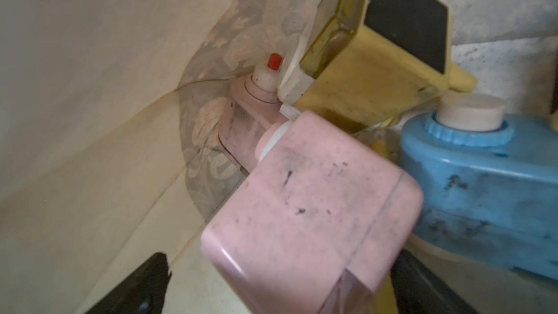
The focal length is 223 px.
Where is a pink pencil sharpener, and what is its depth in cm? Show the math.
Pixel: (309, 215)
Endpoints: (236, 190), (380, 284)
Apparent span = √((380 − 236)² + (284 − 190)²) = 172 px
Physical span ≈ 6.0 cm
Depth = focal length × physical span ÷ apparent span = 223 × 6.0 ÷ 172 = 7.8 cm
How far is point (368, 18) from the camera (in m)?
0.09
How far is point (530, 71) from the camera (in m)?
0.12
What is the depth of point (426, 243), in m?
0.12
